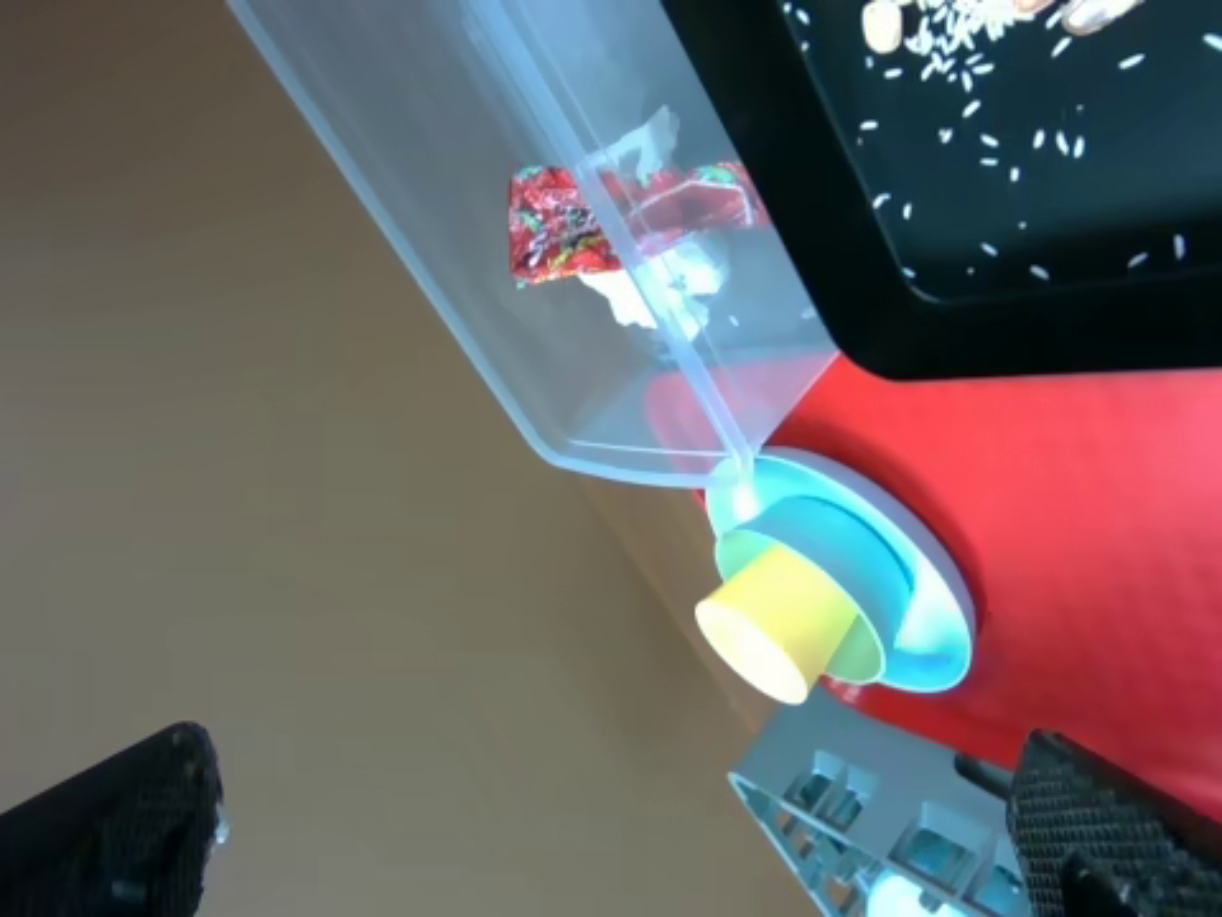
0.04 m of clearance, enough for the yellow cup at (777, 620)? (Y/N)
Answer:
N
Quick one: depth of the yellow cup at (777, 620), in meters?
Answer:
~0.431 m
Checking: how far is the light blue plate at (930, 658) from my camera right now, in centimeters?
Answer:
~46.9 cm
